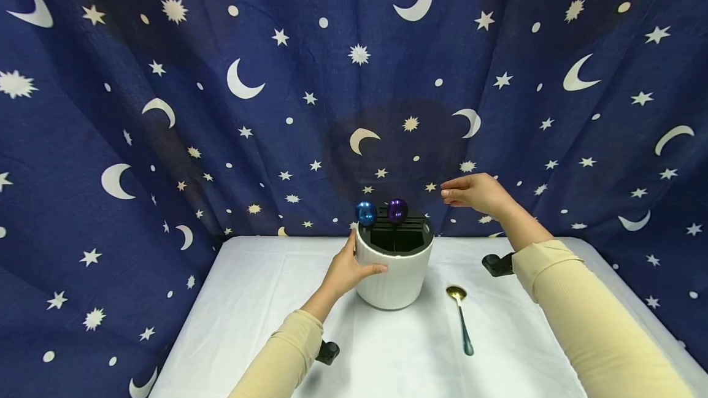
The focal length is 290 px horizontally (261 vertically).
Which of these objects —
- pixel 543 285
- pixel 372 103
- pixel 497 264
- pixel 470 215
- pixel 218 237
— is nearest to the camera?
pixel 543 285

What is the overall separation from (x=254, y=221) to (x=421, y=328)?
500 millimetres

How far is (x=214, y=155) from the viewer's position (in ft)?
2.042

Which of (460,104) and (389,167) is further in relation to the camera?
(389,167)

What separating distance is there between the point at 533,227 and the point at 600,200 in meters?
0.512

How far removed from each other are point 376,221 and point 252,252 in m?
0.398

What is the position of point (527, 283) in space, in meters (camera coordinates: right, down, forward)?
(0.211, 0.115, 0.360)

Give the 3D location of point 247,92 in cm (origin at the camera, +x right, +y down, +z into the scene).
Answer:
(-18.3, -20.3, 48.5)

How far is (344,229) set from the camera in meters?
0.761

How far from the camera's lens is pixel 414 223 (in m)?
0.561

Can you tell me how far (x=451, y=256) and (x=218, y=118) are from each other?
0.641 metres

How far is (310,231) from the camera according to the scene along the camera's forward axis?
0.783 metres

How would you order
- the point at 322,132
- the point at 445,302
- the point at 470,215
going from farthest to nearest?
the point at 470,215
the point at 445,302
the point at 322,132

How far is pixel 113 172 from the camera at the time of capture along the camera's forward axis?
1.424 ft

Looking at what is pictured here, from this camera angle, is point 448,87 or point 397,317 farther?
point 397,317

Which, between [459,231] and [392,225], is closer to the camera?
[392,225]

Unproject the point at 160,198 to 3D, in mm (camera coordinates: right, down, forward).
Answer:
(-383, -1, 560)

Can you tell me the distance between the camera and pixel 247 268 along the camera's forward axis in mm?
724

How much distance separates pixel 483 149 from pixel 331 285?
40.3 centimetres

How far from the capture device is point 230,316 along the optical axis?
62.2 cm

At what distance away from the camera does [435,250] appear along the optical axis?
2.495 feet

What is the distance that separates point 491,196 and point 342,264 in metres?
0.268

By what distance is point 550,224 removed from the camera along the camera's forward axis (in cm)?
77.4
